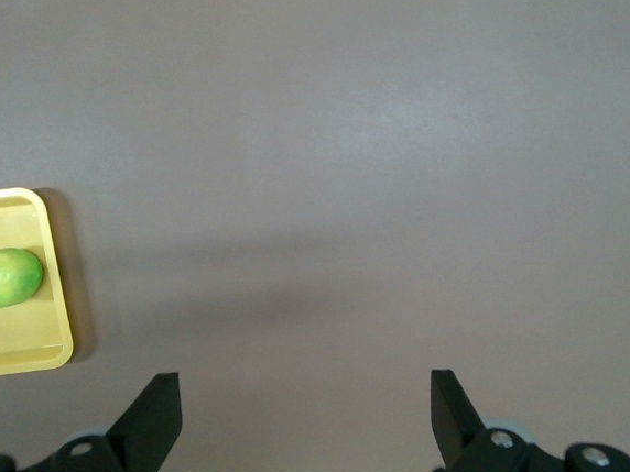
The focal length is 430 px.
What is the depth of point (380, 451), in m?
0.649
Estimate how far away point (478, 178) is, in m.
0.597
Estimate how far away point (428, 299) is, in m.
0.619
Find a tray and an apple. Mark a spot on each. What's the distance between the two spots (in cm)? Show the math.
Tray: at (24, 349), depth ≈ 63.0 cm
Apple: at (7, 278), depth ≈ 55.7 cm
Difference in the image plane ≈ 11.9 cm
Depth difference = 63.0 − 55.7 = 7.3 cm
Total distance = √(difference in the image plane² + depth difference²) = √(11.9² + 7.3²) = 14.0 cm
